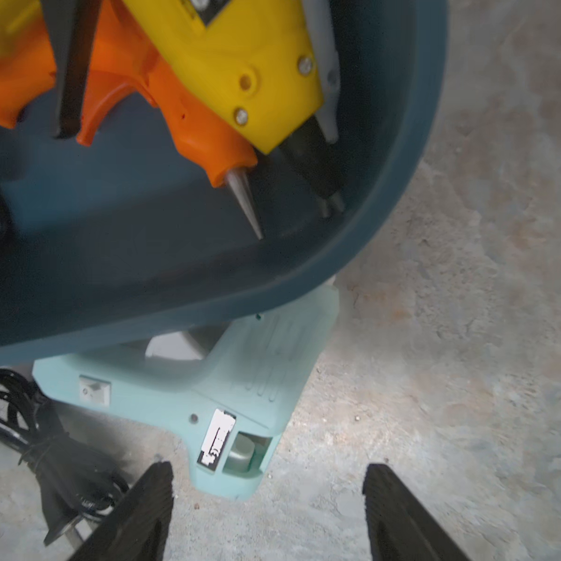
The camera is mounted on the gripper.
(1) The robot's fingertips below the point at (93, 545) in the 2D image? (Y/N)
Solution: N.
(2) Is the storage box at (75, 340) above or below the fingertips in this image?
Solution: Above.
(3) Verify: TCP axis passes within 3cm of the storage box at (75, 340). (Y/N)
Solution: N.
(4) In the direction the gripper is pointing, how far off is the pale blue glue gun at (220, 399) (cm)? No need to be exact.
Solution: Approx. 4cm.
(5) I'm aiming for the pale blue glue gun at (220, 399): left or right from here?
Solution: Left.
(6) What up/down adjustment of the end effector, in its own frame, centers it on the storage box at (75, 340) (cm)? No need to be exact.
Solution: 4cm up.
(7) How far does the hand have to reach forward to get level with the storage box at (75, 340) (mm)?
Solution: Approx. 13mm.
